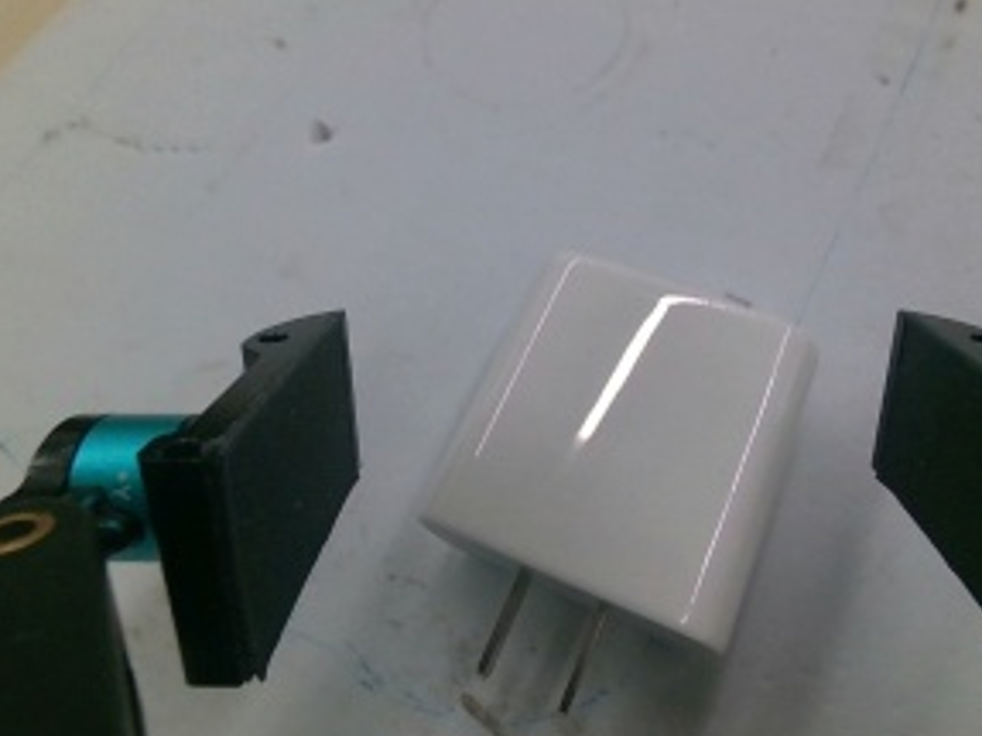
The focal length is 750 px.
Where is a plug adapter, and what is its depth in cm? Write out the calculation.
Position in the image: (614, 470)
Opposite edges: (453, 439), (757, 545)
Size in pixels = √((757 − 453)² + (545 − 439)²) = 322 px
Physical size ≈ 4.6 cm
Depth = focal length × physical size ÷ size in pixels = 750 × 4.6 ÷ 322 = 10.7 cm
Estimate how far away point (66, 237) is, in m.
0.167
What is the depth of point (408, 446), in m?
0.140
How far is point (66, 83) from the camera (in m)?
0.186
